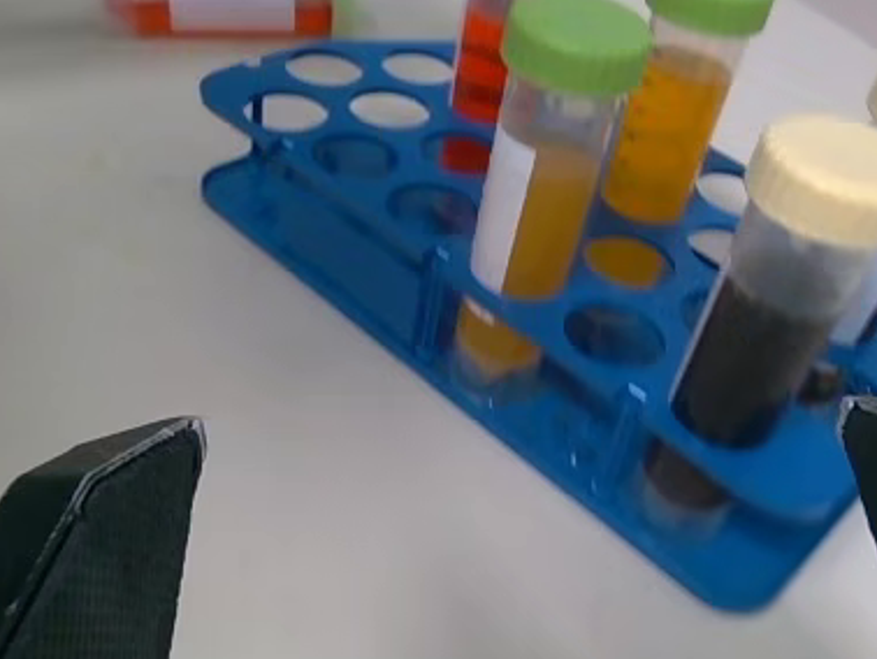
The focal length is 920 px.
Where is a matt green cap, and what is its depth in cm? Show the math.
Position in the image: (574, 40)
Opposite edges: (506, 26), (646, 57)
Apparent size = sqrt((646 - 506)^2 + (57 - 26)^2) = 143 px
True size: about 3.4 cm
Distance from the camera = focal length * true size / apparent size = 920 * 3.4 / 143 = 21.9 cm
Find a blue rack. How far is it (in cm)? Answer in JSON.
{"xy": [346, 198], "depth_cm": 27.9}
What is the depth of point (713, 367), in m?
0.22
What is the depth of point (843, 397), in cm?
26.1
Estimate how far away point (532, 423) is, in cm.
27.2
